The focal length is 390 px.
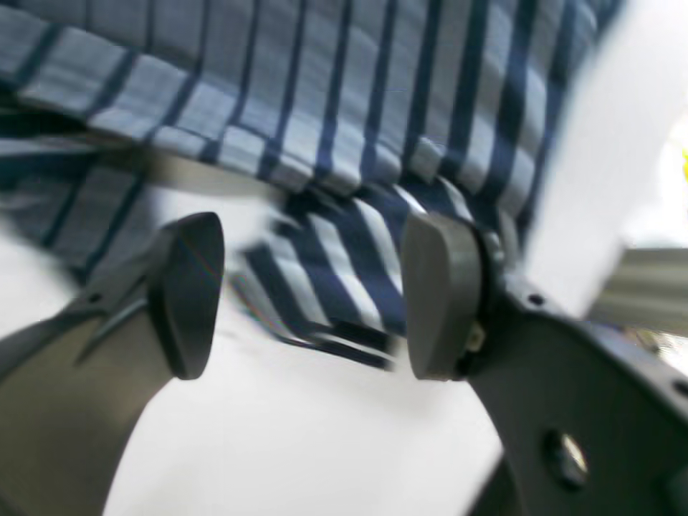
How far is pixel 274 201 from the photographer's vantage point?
9.00 inches

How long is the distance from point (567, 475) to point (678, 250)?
332 mm

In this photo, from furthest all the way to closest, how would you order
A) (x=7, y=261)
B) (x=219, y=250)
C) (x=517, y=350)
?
(x=7, y=261)
(x=219, y=250)
(x=517, y=350)

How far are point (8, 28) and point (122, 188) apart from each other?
0.297 ft

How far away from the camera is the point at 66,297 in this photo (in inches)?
8.30

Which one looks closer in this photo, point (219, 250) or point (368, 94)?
point (219, 250)

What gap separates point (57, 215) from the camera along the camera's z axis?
204 millimetres

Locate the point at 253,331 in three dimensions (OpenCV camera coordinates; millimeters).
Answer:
(-55, 44, 231)

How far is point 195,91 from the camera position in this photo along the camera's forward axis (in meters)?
0.213

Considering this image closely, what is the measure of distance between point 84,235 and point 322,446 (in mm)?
187

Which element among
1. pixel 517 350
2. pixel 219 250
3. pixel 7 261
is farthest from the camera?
pixel 7 261

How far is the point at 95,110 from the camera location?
0.642 feet

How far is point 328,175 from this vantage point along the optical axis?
0.224m

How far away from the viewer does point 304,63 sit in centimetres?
22.5

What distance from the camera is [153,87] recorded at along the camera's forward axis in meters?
0.207

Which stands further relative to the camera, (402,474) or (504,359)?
(402,474)

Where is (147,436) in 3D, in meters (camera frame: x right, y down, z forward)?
(-0.117, 0.106, 0.223)

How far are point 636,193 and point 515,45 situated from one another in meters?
0.133

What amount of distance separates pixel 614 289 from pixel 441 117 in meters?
0.241

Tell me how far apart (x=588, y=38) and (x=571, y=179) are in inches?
3.41

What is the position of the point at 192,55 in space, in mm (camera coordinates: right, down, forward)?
(-84, -112, 212)

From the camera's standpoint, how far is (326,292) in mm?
222

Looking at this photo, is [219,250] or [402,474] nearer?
[219,250]
